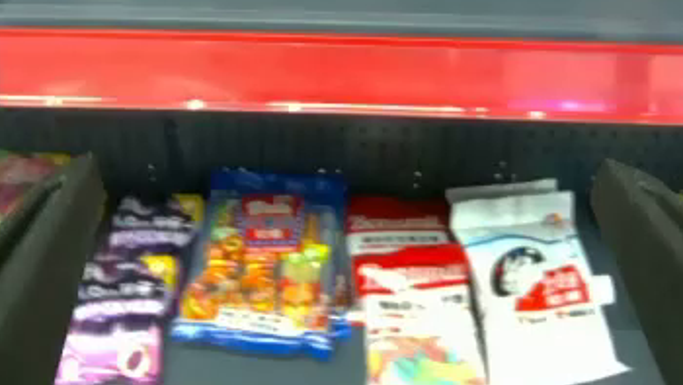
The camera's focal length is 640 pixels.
[INFO] closest between the point at (646, 157) and the point at (447, 16): the point at (447, 16)
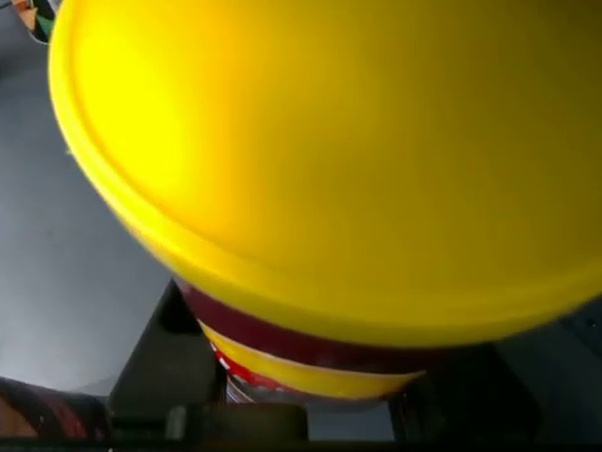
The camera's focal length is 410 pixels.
[INFO] closest between the point at (82, 353) and the point at (57, 225): the point at (82, 353)
